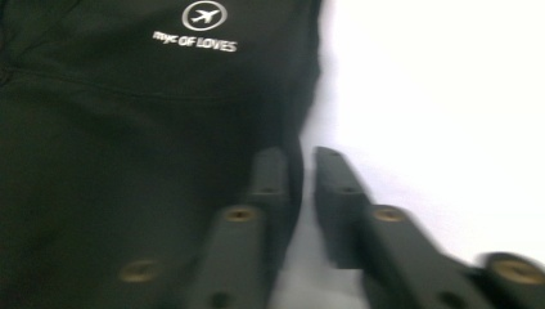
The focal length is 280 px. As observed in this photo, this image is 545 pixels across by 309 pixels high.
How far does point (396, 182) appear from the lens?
0.131 meters

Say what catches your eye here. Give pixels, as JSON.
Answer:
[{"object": "white logo", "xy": [196, 30]}]

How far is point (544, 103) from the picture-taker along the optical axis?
0.448ft
